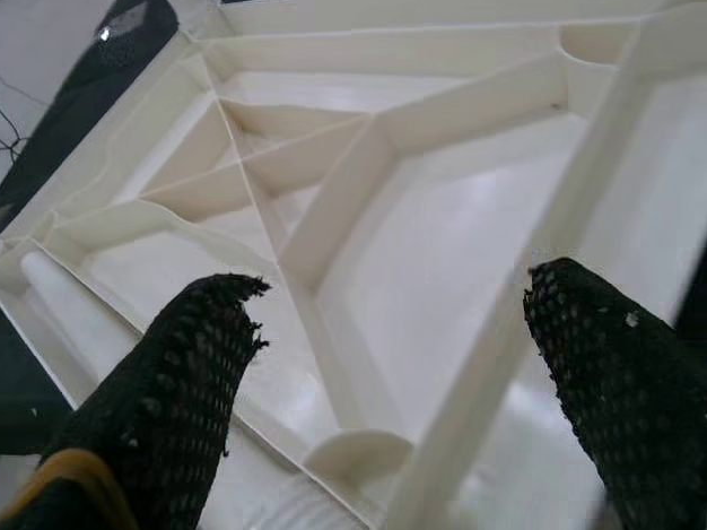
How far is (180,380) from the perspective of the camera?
0.067 m

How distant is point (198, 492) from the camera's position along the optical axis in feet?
0.223

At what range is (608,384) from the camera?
0.238 ft

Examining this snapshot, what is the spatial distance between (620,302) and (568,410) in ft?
0.078

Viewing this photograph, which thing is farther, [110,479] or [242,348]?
[242,348]

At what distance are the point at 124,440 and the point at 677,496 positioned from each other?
0.071 meters

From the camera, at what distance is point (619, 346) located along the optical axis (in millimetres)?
70

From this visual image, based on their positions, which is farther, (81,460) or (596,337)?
(596,337)

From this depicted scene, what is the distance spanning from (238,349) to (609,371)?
64 mm

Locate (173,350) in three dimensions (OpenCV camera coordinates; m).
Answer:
(-0.027, 0.013, 0.068)

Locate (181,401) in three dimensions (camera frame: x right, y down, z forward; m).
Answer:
(-0.025, 0.020, 0.066)

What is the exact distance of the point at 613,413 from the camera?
71 millimetres

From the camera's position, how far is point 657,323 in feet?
0.226

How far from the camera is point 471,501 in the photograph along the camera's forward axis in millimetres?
116

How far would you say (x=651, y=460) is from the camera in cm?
6.4

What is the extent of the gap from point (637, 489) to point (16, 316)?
0.290 meters

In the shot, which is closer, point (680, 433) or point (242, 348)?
point (680, 433)

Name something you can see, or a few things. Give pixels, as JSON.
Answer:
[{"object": "ribbed underside", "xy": [361, 188]}]
